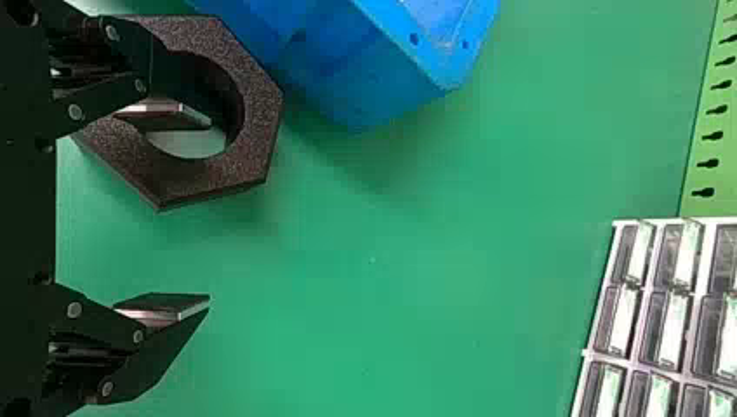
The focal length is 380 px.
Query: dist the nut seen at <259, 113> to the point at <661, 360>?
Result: 40.3cm.
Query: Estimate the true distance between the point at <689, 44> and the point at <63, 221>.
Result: 82.9cm.
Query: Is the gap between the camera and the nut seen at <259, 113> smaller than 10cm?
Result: No.
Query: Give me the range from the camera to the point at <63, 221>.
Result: 18.5cm.
